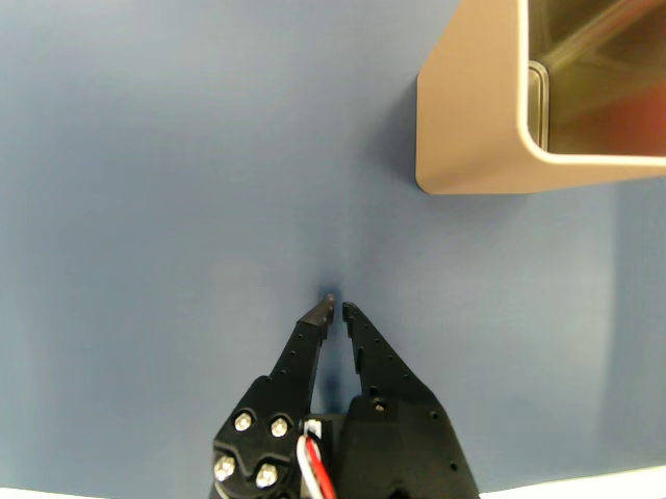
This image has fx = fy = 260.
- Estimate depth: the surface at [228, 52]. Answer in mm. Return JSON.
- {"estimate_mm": 152}
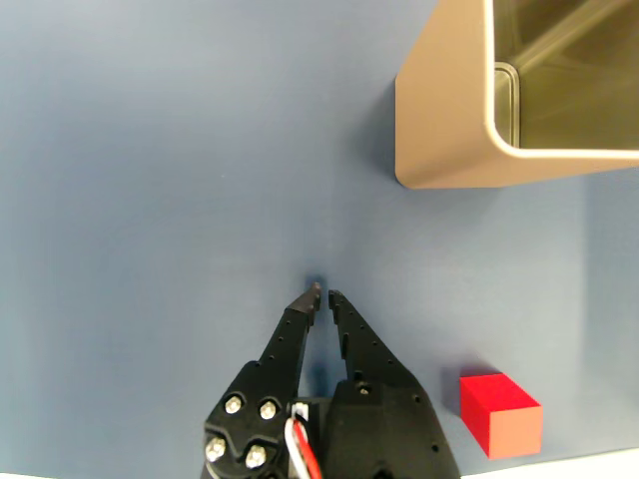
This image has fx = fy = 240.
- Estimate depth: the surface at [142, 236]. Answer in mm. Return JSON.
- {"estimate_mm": 160}
